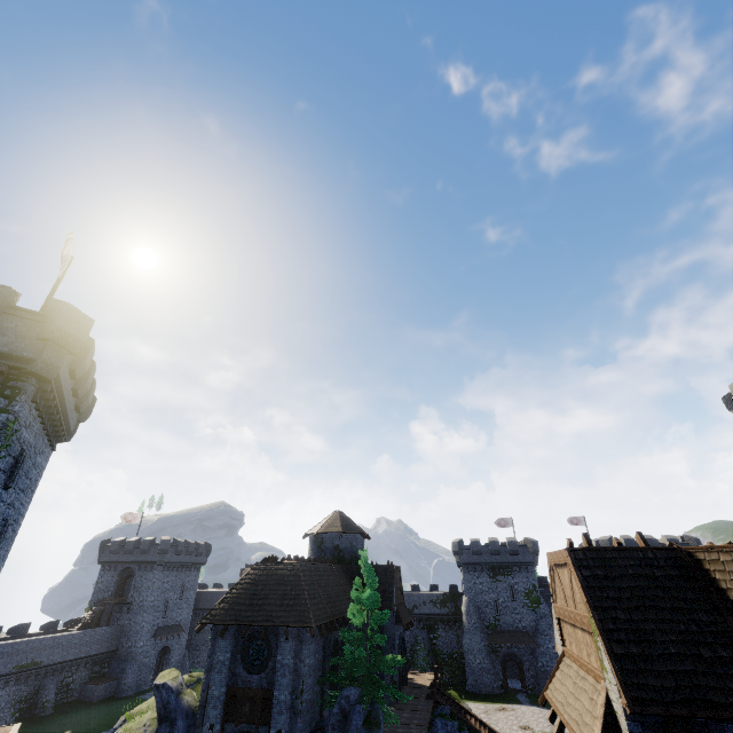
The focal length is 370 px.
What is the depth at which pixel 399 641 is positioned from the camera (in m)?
30.6

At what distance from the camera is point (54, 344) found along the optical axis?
15266 mm

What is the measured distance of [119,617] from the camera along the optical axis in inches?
1930

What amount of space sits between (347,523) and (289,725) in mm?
17551

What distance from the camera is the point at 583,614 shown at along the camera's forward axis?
1005 centimetres

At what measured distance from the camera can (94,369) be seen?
66.8ft

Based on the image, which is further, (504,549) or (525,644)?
(504,549)

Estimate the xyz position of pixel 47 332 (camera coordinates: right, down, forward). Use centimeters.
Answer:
(-1305, -138, 1499)

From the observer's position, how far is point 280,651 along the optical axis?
20.2 metres

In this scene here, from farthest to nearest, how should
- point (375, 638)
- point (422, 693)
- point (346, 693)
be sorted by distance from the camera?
1. point (422, 693)
2. point (375, 638)
3. point (346, 693)

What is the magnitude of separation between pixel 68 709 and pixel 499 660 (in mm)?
49552

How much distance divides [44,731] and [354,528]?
34.5 metres

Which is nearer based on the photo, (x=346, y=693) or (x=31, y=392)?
(x=31, y=392)

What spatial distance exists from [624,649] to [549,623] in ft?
165

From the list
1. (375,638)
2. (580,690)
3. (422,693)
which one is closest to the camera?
(580,690)

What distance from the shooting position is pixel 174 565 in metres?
53.6

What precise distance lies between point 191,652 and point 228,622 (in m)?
51.3

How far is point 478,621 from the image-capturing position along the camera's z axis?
4884cm

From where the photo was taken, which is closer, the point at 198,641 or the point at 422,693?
the point at 422,693

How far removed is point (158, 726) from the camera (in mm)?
19766

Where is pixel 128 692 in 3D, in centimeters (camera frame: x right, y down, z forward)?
(-2845, 3901, 4388)

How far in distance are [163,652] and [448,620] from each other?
40.6 m

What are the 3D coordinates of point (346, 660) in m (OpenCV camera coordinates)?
(-1.16, 16.98, 21.19)
